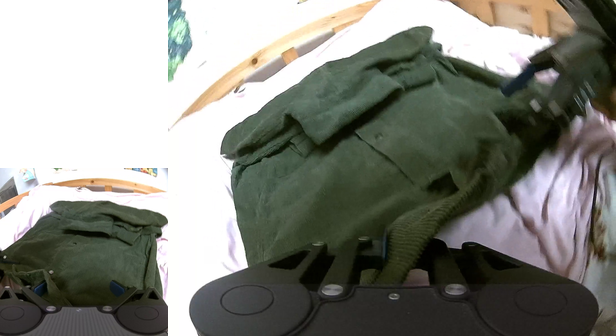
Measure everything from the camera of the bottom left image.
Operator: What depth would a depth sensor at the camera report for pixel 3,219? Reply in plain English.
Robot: 34.9 cm, roughly.
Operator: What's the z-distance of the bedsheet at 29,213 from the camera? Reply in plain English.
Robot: I'd say 39.5 cm.
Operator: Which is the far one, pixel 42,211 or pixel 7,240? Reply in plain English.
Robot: Pixel 42,211 is the more distant one.
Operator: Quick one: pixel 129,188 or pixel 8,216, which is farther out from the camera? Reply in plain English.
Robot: Pixel 129,188, it's more distant.
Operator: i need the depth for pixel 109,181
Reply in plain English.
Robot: It's roughly 46.5 cm from the lens.
